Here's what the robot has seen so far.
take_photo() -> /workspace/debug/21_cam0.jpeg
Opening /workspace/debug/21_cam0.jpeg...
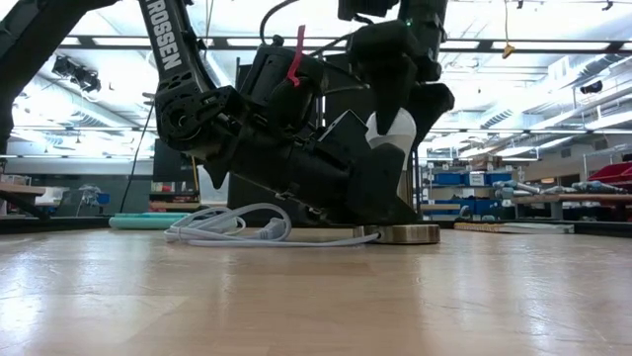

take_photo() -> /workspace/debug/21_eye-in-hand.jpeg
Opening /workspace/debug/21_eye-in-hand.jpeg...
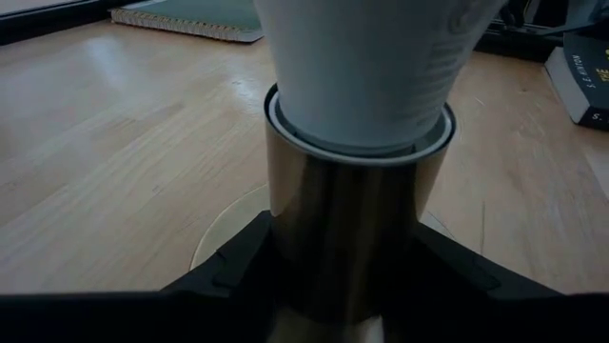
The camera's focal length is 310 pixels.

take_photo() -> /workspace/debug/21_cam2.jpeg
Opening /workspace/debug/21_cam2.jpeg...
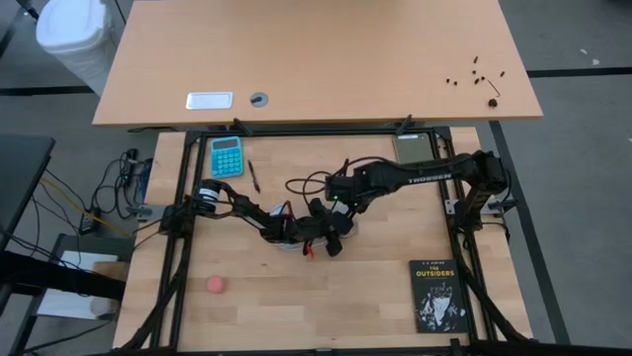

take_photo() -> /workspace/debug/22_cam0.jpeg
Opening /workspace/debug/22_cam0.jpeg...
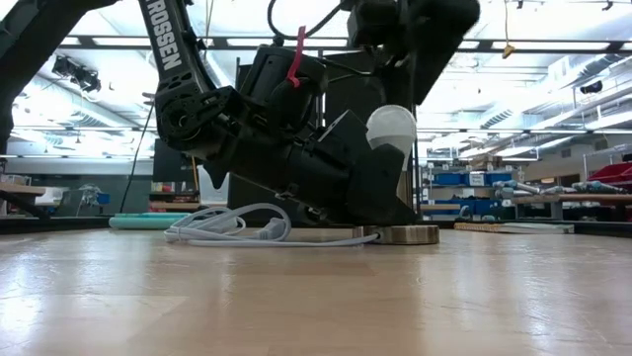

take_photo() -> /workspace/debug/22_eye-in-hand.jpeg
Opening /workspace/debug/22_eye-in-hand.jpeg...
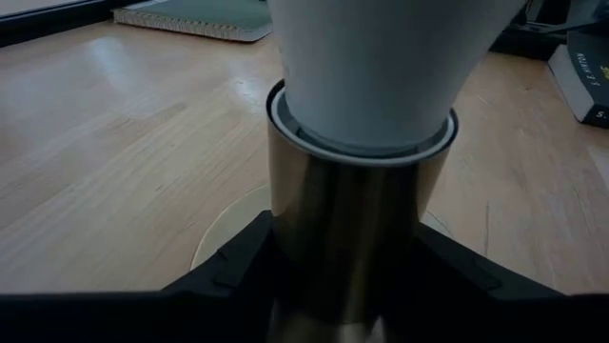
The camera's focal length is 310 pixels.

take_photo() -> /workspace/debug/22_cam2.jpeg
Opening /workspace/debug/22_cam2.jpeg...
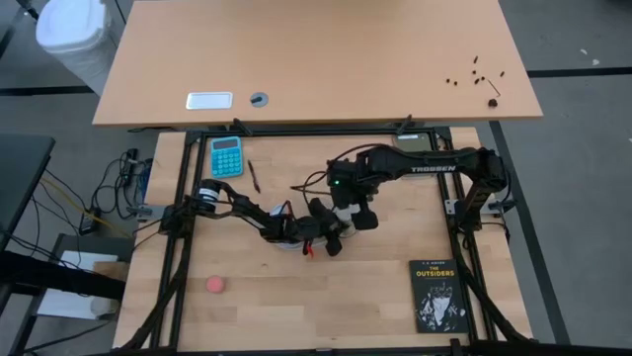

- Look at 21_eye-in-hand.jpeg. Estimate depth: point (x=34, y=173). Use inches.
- approximately 6.0 inches
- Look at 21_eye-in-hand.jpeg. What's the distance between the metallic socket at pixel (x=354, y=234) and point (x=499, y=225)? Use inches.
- approximately 4.5 inches
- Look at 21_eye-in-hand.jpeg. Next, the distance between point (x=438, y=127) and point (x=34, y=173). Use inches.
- approximately 7.3 inches
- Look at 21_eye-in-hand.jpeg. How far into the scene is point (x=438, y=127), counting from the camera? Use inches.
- approximately 2.4 inches
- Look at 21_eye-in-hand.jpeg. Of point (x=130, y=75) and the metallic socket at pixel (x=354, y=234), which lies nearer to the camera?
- the metallic socket at pixel (x=354, y=234)
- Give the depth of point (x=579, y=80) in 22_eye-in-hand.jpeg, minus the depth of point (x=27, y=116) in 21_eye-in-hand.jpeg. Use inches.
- 2.0 inches
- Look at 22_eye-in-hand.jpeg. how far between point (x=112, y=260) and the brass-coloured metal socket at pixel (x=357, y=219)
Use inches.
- approximately 4.2 inches
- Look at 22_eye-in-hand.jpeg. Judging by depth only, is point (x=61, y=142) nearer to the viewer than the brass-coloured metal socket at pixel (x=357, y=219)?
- no
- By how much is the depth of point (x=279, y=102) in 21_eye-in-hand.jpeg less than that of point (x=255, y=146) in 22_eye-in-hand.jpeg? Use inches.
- 4.6 inches
